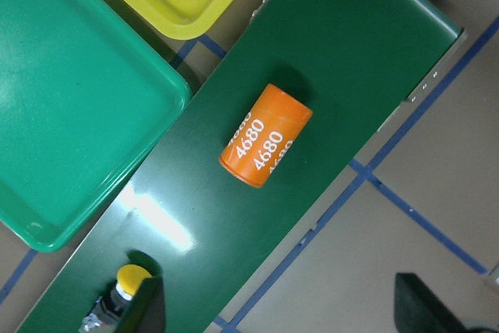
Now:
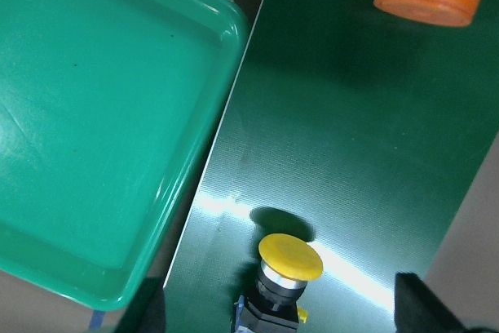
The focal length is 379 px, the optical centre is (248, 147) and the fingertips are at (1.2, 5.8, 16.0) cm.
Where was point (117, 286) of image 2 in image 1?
[52, 237]
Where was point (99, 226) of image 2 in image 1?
[55, 192]
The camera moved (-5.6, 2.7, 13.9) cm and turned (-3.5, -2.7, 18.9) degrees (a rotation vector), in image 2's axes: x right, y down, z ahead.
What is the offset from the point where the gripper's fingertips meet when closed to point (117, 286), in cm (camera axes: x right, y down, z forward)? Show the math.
In image 1: (52, 237)
Lens distortion: small
Corrected for the turn = (52, 237) rotated by (3.5, 2.7, -18.9) degrees = (111, 265)
Parallax in y = 265 - 286 = -21 px
Pixels from centre = 265 - 147 = 118 px
Depth = (focal length · move down - pixels from centre · move ahead) / parallax = (379 · 2.7 - 118 · 13.9) / (-21) = (1023.3 - 1640.2) / (-21) = -616.9 / (-21) = 29.4 cm
Right of the camera = (x - centre x) · depth / focal length = (117 - 248) · 29.4 / 379 = -10.2 cm
Down from the camera = (y - centre y) · depth / focal length = (286 - 147) · 29.4 / 379 = 10.8 cm
From the fingertips = (right, down, depth) - fingertips = (-10.2, 10.8, 29.4) - (1.2, 5.8, 16.0) = (-11.4, 5.0, 13.4) cm
Between the fingers? no
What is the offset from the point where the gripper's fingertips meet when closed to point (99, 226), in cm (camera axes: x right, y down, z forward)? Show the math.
In image 1: (55, 192)
Lens distortion: small
Corrected for the turn = (55, 192) rotated by (3.5, 2.7, -18.9) degrees = (99, 224)
Parallax in y = 224 - 226 = -2 px, too small to triangulate
Depth by eye ≈ 30.3 cm
Right of the camera = (x - centre x) · depth / focal length = (99 - 248) · 30.3 / 379 = -11.9 cm
Down from the camera = (y - centre y) · depth / focal length = (226 - 147) · 30.3 / 379 = 6.3 cm
From the fingertips = (right, down, depth) - fingertips = (-11.9, 6.3, 30.3) - (1.2, 5.8, 16.0) = (-13.1, 0.5, 14.3) cm
Between the fingers? no
